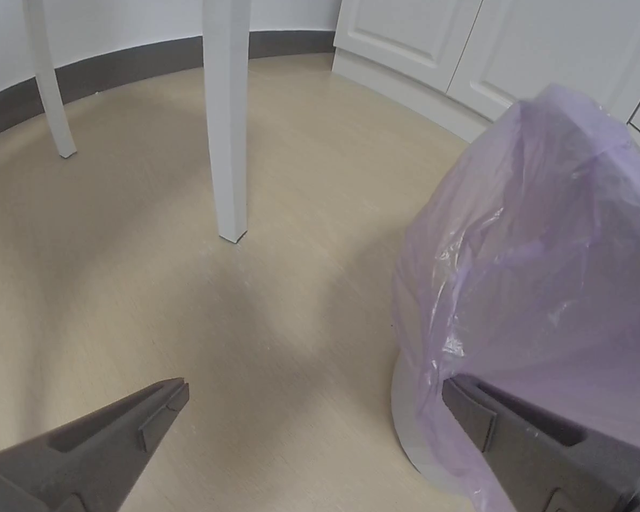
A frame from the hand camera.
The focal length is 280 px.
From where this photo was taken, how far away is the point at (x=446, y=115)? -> 65.5 centimetres.
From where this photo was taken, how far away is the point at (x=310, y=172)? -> 42.9 centimetres.
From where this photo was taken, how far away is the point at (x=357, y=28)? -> 65.9 centimetres.
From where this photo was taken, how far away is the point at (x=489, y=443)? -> 6.6 centimetres.
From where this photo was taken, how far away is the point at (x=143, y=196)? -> 33.2 centimetres.
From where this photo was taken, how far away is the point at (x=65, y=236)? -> 26.8 centimetres.
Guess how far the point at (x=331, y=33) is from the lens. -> 92.2 centimetres.
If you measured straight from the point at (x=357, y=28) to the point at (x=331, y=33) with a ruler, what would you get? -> 35.4 centimetres.
